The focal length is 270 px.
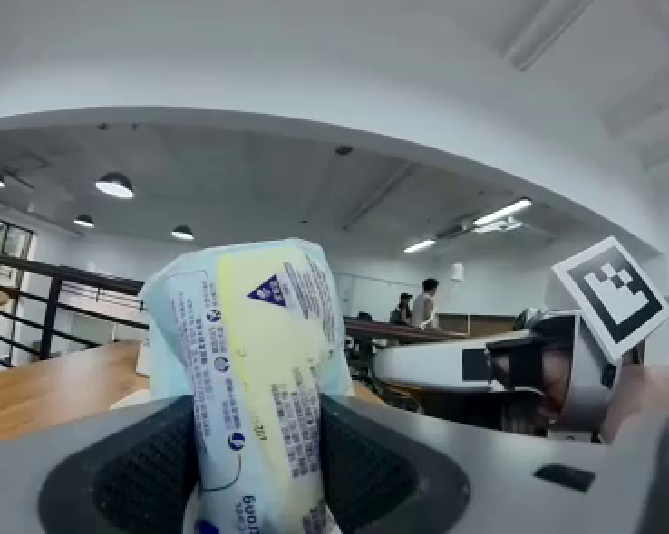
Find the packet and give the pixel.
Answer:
(258, 384)

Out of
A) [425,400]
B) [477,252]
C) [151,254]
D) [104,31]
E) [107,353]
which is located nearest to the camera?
[425,400]

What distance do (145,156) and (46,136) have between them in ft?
6.365

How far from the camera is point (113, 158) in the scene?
392.6cm

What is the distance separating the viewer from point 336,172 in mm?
4921

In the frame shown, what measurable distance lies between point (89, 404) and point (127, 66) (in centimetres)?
223.8

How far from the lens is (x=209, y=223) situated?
6.244 meters

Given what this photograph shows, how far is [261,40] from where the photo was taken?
1605mm

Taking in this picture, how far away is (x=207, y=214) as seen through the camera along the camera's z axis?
6262mm

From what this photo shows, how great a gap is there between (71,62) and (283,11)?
1.795 meters

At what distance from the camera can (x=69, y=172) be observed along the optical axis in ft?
12.565

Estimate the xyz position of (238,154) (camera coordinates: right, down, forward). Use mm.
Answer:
(-1588, -1987, 4343)

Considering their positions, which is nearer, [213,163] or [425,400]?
[425,400]

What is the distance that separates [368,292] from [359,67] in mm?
5892

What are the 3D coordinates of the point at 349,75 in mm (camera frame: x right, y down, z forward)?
(167, -1314, 1710)

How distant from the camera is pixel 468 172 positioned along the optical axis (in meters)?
1.970

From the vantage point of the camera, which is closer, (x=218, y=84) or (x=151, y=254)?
(x=218, y=84)

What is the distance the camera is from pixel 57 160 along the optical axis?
338.6cm
